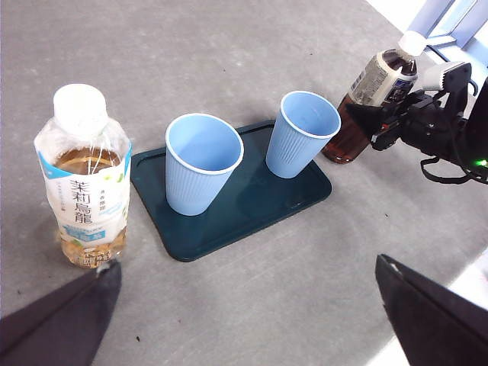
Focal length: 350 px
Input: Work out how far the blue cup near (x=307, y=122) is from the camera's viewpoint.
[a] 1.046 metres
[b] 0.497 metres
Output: b
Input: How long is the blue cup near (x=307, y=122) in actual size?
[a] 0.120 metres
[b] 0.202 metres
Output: a
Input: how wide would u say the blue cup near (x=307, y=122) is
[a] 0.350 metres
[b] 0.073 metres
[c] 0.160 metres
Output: b
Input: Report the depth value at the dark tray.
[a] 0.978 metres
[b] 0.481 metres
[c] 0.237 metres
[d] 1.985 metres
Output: b
